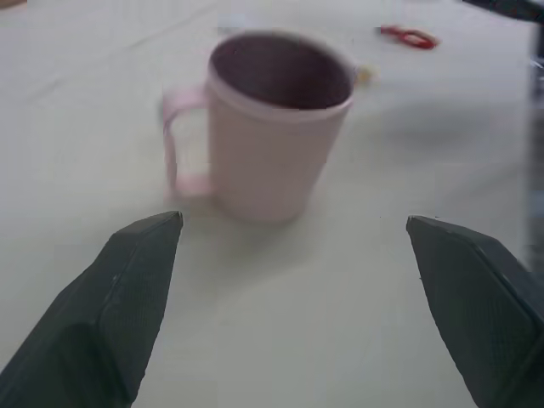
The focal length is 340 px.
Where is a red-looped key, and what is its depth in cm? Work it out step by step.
Location: (416, 38)
Opposite edges: (381, 27), (436, 45)
Span in the image = √((436 − 381)² + (45 − 27)²) = 58 px
Real span ≈ 7.7 cm
Depth = focal length × real span / span in the image = 340 × 7.7 / 58 = 45.1 cm
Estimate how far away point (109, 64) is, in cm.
32.6
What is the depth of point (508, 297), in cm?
6.1
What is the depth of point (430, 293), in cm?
8.6
